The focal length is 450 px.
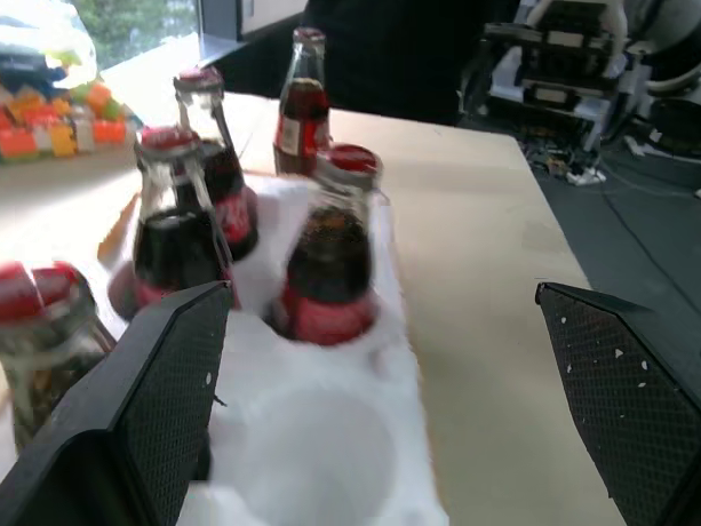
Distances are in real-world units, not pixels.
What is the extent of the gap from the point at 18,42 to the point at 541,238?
2.004 ft

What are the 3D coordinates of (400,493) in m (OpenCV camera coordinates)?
(0.019, 0.089, 0.173)

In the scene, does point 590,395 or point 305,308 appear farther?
point 305,308

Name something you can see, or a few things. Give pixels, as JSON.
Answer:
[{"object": "red-capped glass cola bottle", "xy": [30, 329]}]

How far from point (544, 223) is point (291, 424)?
0.428 meters

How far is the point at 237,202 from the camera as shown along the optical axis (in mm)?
287

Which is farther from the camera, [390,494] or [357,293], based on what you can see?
[357,293]

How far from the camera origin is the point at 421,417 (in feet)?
0.641

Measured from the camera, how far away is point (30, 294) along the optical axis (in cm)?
12.5

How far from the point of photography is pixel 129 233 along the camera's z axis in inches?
10.48

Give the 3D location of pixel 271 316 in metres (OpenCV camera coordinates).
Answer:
(-0.044, 0.030, 0.254)

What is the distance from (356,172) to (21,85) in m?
0.464

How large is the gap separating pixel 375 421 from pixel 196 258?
110 mm

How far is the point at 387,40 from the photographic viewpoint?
0.843 m

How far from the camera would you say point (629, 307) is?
0.259 feet

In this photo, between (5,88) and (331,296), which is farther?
(5,88)

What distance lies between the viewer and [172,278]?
0.686 ft

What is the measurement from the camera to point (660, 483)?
0.209 ft
